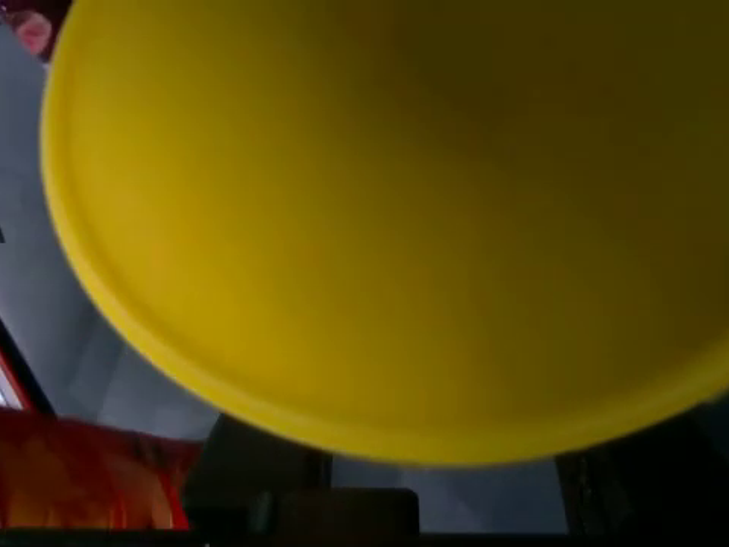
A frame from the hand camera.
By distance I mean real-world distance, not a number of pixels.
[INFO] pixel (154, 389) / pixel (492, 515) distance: 19 centimetres
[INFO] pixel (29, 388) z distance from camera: 29 centimetres
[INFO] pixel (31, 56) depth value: 42 centimetres
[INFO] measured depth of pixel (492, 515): 23 centimetres
